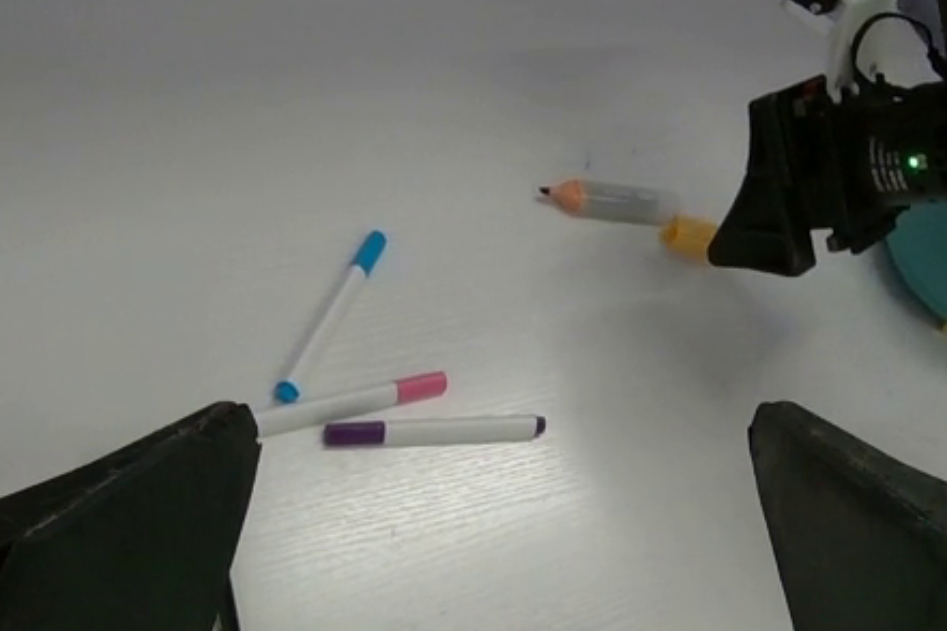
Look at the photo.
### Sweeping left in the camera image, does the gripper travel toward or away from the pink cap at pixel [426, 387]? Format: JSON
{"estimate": "toward"}

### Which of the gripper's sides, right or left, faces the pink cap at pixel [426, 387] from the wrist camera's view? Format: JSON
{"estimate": "left"}

